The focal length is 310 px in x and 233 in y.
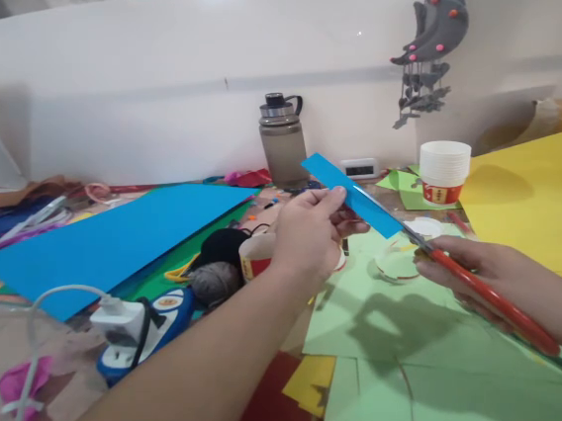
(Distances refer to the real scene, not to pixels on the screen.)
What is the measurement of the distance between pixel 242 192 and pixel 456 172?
392 millimetres

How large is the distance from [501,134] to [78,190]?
0.913m

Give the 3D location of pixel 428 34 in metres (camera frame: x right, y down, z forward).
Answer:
(0.209, -0.328, 0.366)

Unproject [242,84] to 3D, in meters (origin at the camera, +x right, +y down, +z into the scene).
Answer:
(-0.079, -0.332, 0.580)

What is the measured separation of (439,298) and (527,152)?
33.6 centimetres

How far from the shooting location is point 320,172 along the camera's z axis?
0.340 m

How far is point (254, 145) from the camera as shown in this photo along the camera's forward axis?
0.649 meters

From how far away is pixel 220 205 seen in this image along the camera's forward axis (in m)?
0.590

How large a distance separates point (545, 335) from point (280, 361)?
0.213m

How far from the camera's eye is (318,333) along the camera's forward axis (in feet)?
1.112

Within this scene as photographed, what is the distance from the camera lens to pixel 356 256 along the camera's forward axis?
0.426 metres

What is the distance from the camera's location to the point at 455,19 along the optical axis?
325 mm

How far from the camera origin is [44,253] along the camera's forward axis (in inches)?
21.49

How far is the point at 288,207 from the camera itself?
32.5 centimetres

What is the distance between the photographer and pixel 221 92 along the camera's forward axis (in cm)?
59.5

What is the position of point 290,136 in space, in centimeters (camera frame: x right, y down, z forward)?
(1.8, -19.0, 58.5)
